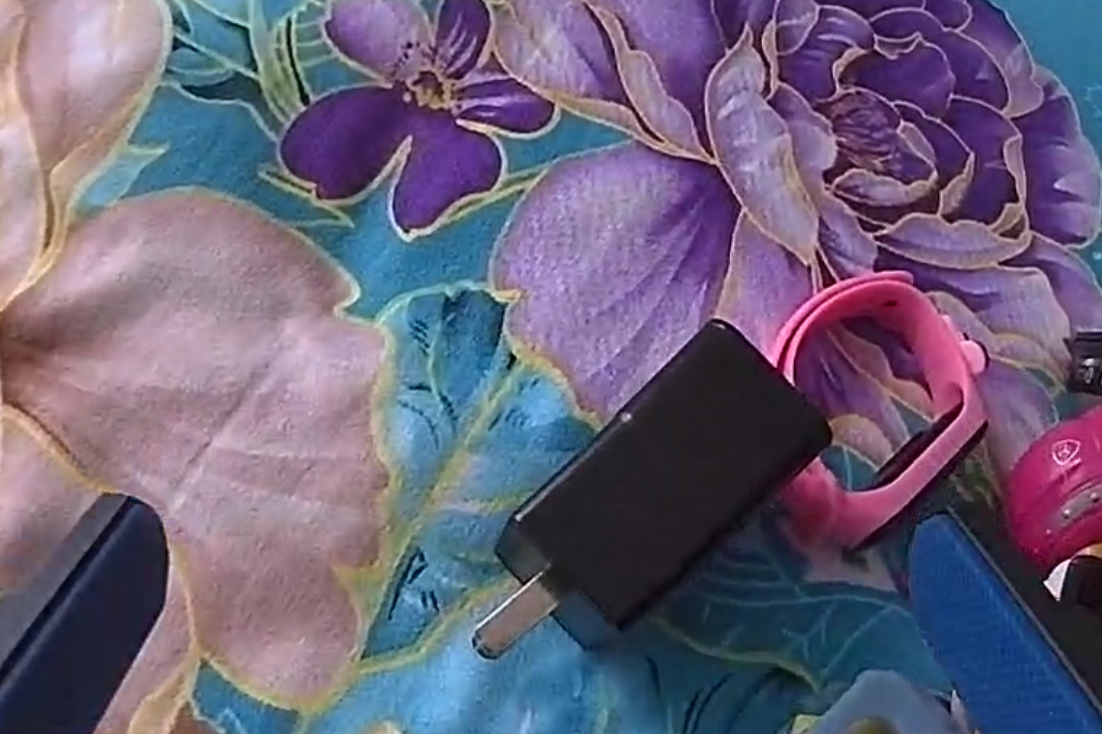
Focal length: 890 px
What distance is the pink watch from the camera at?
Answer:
16 centimeters
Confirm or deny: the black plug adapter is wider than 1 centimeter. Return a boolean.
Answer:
True
